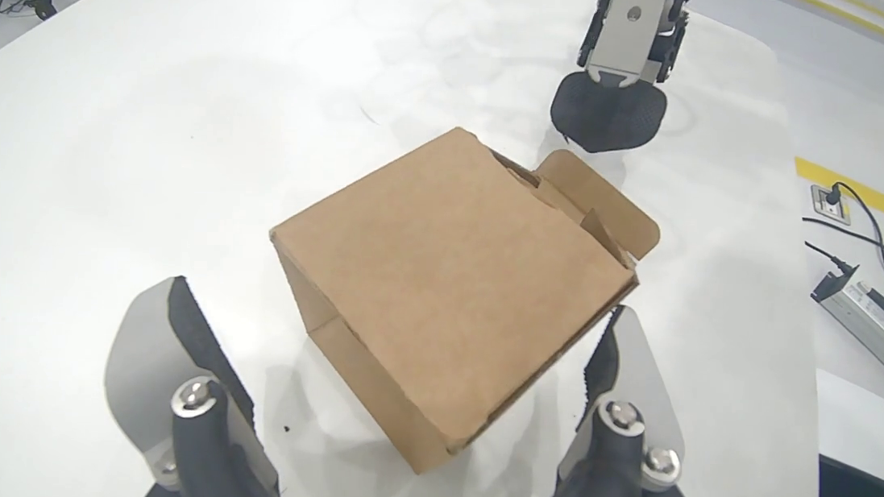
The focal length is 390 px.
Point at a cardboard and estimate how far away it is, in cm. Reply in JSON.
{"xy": [448, 275], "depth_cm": 10.6}
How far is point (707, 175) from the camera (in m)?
0.268
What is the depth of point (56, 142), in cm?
22.8
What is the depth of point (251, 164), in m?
0.232
